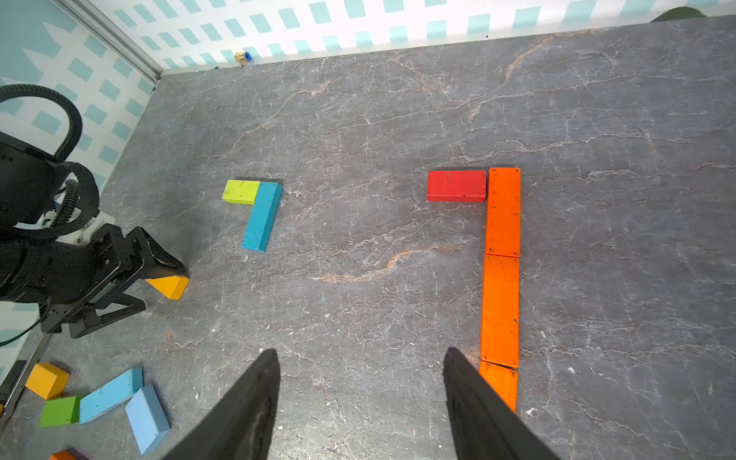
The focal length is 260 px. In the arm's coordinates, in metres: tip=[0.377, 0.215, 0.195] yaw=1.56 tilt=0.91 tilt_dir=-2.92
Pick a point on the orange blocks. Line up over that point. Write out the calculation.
Orange blocks: pixel (502, 211)
Going straight down, the gripper lands at: (415, 354)
Offset right in the image: about 0.099 m
Offset up in the image: about 0.124 m
Image right, in the arm's axes = (cos(yaw), sin(yaw)) = (cos(1.56), sin(1.56)) = (0.011, 1.000)
Image up, in the arm's axes = (-sin(yaw), cos(yaw)) = (-1.000, 0.011)
Move = offset right * image right + offset up * image up = 0.099 * (0.011, 1.000) + 0.124 * (-1.000, 0.011) = (-0.123, 0.100) m
Goal = tip + move = (0.377, 0.215) + (-0.123, 0.100) = (0.254, 0.315) m
Distance to move = sqrt((-0.123)^2 + 0.100^2) = 0.159 m
Lined up to begin with (within 0.02 m)? 0.159 >= 0.02, so no
